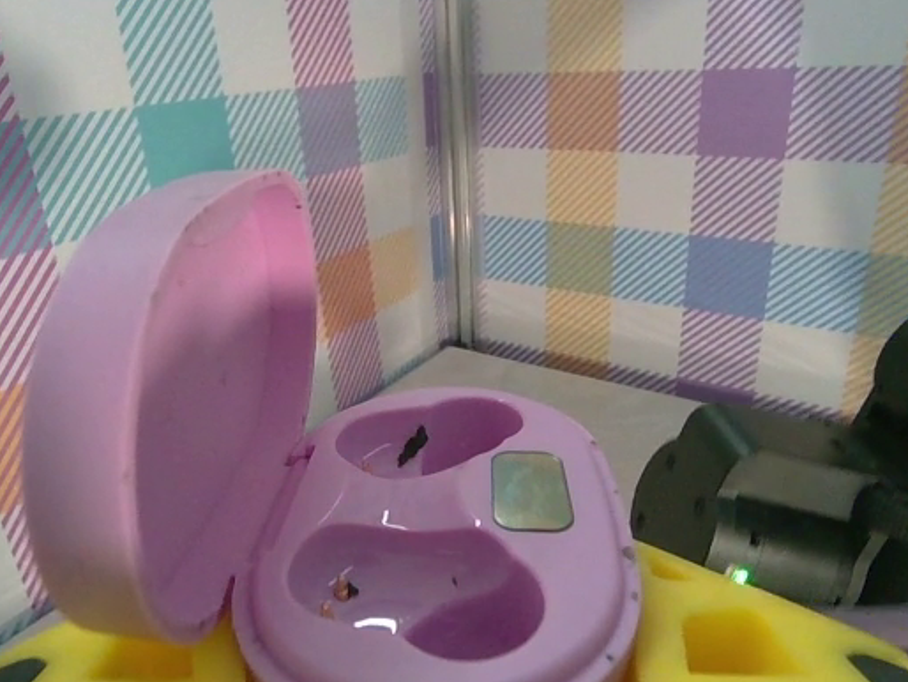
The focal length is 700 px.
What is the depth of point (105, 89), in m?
0.509
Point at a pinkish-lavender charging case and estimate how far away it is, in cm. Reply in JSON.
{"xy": [186, 504], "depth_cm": 7.3}
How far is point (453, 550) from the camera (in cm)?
7.2
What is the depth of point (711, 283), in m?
0.785
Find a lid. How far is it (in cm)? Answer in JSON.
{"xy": [174, 363], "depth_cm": 7.2}
